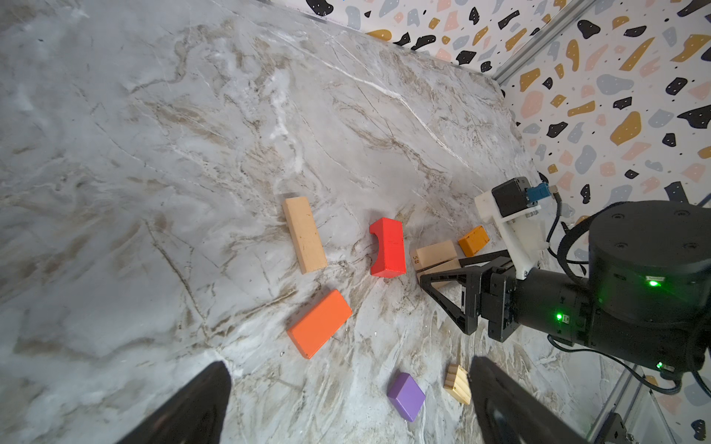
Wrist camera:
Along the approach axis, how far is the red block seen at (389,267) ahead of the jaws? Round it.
17 centimetres

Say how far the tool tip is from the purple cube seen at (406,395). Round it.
20 centimetres

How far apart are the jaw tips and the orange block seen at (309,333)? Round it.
15 centimetres

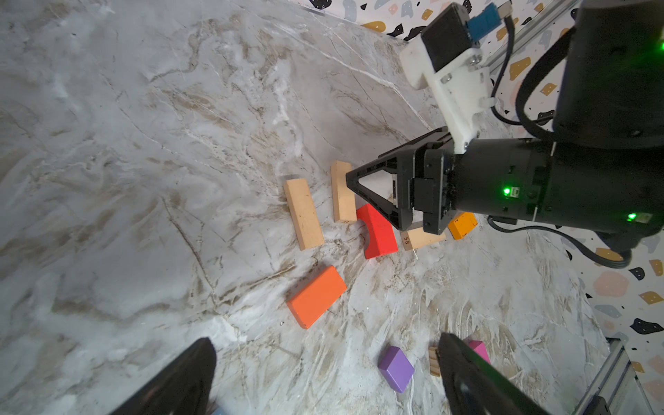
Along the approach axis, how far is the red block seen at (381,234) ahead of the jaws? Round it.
18 centimetres

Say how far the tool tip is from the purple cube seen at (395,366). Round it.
20 centimetres

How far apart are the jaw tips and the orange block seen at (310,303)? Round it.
14 centimetres

